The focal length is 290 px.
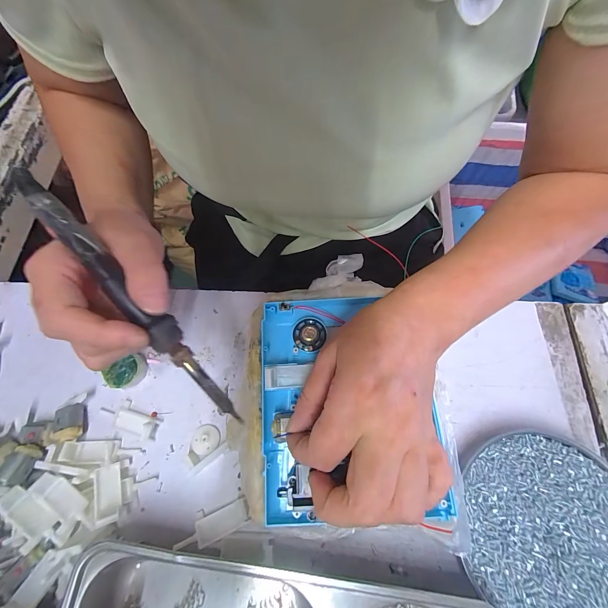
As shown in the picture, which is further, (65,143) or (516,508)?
(65,143)

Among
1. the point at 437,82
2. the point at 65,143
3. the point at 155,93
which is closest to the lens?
the point at 437,82

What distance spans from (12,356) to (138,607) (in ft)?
0.808

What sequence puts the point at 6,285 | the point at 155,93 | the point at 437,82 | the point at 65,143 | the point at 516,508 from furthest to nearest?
1. the point at 6,285
2. the point at 65,143
3. the point at 516,508
4. the point at 155,93
5. the point at 437,82

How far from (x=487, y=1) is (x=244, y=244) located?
0.961 feet

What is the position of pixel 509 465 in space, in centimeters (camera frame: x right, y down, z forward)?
(16.6, 13.0, 23.1)

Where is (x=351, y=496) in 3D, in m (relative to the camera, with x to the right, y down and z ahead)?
(0.024, 0.096, 0.143)

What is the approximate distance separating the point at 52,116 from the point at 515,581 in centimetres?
55.4

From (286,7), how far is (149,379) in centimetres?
29.1

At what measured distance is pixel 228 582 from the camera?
0.707ft

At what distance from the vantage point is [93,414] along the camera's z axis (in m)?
0.261

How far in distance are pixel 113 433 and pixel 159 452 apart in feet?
0.152

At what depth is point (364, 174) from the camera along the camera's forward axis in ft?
0.670

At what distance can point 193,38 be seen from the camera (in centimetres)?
15.4

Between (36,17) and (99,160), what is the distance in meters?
0.091

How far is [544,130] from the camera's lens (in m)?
0.213

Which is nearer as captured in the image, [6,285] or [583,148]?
[583,148]

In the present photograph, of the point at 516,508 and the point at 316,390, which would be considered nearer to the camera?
the point at 316,390

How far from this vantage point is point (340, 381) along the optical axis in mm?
162

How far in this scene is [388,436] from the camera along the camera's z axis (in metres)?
0.150

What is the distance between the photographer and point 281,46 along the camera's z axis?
15.7cm

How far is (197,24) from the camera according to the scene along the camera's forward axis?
0.489ft

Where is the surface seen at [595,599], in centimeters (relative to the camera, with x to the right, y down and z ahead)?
(19.9, 20.2, 19.7)
